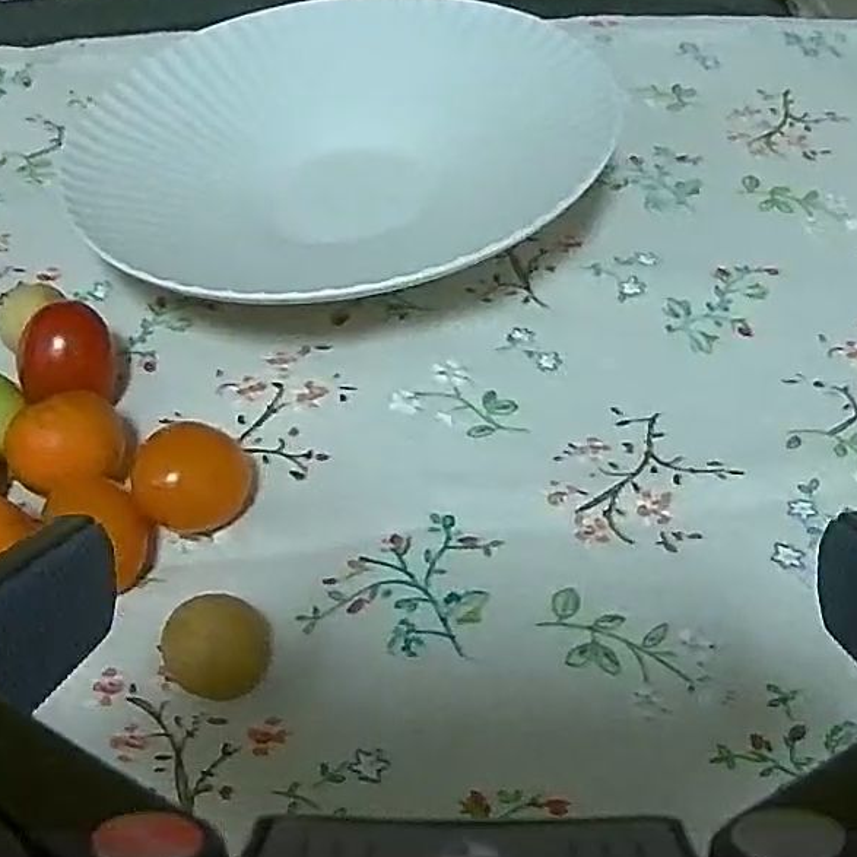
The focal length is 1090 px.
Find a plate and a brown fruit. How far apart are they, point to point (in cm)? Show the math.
Plate: at (337, 162), depth ~ 44.4 cm
Brown fruit: at (216, 644), depth ~ 25.6 cm
Offset across the image ~ 13.8 cm
Depth offset = 44.4 - 25.6 = 18.8 cm
Straight-line distance = sqrt(offset across the image**2 + depth offset**2) = sqrt(13.8**2 + 18.8**2) = 23.3 cm
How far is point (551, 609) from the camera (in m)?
0.277
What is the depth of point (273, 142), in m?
0.448
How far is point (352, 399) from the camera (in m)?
0.340
